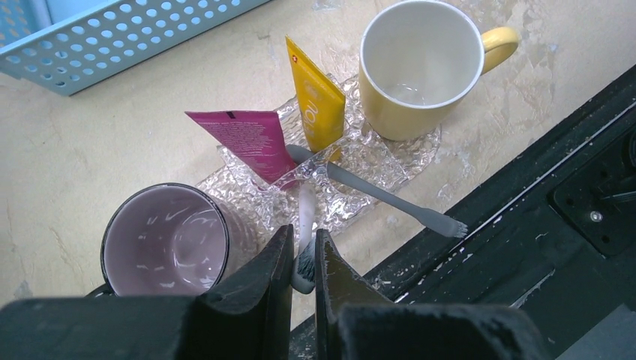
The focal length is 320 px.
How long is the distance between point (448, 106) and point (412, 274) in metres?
0.153

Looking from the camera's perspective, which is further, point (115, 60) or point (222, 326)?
point (115, 60)

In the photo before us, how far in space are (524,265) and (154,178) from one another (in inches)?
13.92

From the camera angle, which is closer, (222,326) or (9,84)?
(222,326)

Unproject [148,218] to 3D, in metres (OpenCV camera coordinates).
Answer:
(-0.133, 0.028, 0.246)

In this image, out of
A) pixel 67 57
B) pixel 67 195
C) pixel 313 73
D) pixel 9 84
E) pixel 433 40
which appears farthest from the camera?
pixel 9 84

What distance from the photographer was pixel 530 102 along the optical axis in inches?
12.29

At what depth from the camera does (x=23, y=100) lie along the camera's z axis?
345mm

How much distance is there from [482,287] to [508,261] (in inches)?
1.28

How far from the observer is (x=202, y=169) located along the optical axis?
31.9 cm

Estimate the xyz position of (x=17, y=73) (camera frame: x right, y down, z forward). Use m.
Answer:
(-0.272, -0.097, 0.286)

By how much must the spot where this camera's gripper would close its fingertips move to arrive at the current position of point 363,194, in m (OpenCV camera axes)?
(0.035, -0.016, 0.072)

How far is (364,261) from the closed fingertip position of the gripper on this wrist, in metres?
0.159

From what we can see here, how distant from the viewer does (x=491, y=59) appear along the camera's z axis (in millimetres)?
233

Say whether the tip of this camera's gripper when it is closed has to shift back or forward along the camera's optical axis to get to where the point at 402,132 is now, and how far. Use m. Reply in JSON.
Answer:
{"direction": "forward", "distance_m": 0.100}

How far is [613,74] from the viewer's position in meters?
0.313

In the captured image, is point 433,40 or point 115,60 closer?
point 433,40

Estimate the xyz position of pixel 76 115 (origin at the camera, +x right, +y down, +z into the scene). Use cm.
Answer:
(-25.9, -6.9, 33.8)

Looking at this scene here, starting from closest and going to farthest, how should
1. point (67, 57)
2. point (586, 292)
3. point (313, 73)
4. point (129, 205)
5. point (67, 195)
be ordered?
point (313, 73) → point (129, 205) → point (586, 292) → point (67, 57) → point (67, 195)

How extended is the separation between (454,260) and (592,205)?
13.0 centimetres

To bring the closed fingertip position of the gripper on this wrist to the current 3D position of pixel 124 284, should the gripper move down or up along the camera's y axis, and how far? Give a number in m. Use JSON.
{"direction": "down", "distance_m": 0.046}

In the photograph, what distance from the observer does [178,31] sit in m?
0.327

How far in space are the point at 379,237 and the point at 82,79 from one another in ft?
1.104

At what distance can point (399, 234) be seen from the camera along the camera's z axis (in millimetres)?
296

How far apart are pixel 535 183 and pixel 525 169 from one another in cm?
1.5

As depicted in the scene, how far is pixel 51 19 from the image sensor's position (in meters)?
0.359

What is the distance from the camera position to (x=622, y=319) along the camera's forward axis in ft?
0.865
